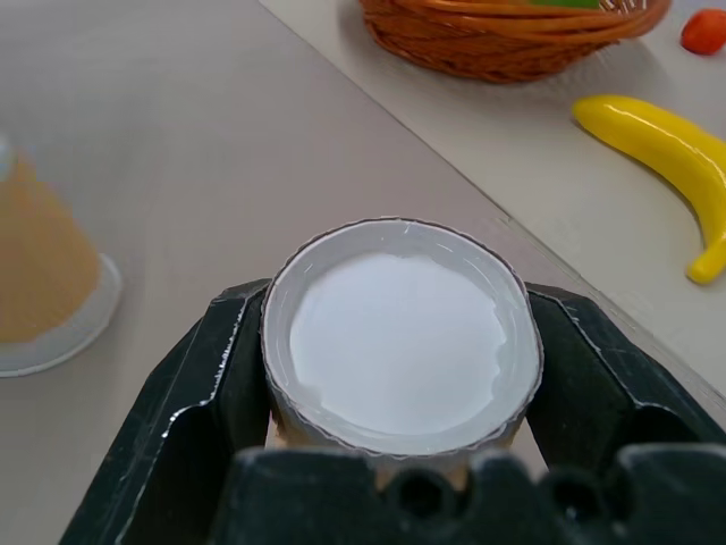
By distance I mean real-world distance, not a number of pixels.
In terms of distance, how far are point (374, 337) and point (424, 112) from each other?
279 mm

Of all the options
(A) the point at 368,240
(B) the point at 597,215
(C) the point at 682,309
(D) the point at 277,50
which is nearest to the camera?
(A) the point at 368,240

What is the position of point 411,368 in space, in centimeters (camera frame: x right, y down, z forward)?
(0.9, 1.7, 7.6)

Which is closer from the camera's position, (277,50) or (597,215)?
(597,215)

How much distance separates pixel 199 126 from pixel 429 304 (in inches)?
10.35

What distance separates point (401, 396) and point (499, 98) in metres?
0.328

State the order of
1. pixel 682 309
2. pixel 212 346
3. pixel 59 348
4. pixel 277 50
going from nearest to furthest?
pixel 212 346 < pixel 59 348 < pixel 682 309 < pixel 277 50

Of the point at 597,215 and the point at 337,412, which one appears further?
the point at 597,215

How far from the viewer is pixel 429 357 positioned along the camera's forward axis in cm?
7.7

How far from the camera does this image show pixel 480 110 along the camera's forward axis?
331 mm

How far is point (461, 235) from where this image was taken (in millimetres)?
90

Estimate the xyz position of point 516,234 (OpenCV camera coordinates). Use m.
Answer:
(0.091, -0.021, 0.257)

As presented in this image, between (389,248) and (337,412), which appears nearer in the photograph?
(337,412)

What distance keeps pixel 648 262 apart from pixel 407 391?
0.776 feet

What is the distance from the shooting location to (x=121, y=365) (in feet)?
0.622

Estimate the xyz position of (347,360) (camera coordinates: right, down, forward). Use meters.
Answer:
(-0.002, 0.015, 0.076)

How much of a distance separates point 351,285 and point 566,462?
4.7 centimetres

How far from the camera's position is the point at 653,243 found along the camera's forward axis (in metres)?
0.260

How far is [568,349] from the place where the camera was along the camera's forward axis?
0.233 feet

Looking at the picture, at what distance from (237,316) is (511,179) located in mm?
251

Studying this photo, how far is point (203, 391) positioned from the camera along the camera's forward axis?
60 millimetres

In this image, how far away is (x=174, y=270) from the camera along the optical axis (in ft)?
0.727

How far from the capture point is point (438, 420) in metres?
0.070
